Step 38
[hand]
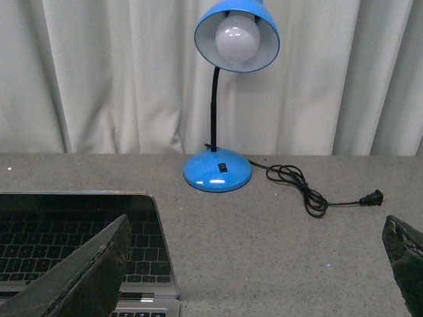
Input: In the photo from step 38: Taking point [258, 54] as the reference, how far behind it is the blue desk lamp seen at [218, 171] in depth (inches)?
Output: It's 6 inches farther away.
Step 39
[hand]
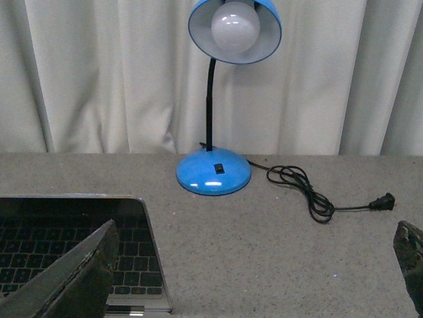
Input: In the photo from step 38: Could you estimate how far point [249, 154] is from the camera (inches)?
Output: 27 inches or so.
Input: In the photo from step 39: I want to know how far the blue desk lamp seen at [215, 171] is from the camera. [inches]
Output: Somewhere near 23 inches.
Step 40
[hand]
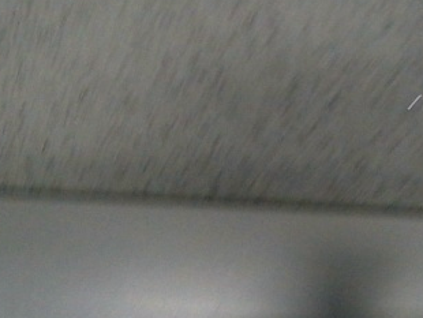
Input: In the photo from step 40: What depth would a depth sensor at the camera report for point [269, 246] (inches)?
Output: Roughly 7 inches.
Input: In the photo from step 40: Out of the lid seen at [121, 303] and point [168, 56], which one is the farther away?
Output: Point [168, 56] is the more distant one.
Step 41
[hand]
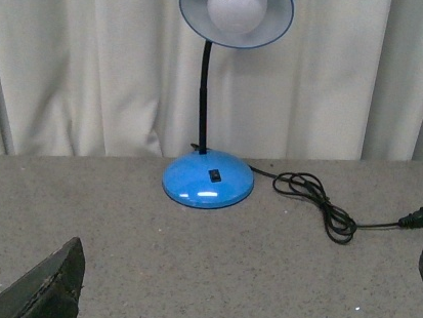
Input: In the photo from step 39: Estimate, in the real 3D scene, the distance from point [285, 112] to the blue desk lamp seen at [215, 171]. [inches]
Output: About 8 inches.
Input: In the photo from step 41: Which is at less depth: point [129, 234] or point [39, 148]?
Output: Point [129, 234], by the look of it.
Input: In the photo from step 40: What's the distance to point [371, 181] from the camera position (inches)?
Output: About 7 inches.
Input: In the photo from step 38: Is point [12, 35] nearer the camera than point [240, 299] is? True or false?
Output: false
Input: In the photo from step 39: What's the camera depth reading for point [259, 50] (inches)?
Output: Approximately 17 inches.
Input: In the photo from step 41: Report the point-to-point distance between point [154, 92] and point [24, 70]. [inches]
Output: Somewhere around 8 inches.
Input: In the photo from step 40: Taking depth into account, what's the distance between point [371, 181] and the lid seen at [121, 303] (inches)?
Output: That's roughly 4 inches.
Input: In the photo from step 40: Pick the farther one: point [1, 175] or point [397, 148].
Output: It's point [1, 175].
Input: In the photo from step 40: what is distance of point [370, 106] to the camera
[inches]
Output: Somewhere near 8 inches.
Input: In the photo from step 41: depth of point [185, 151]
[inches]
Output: Estimated at 27 inches.
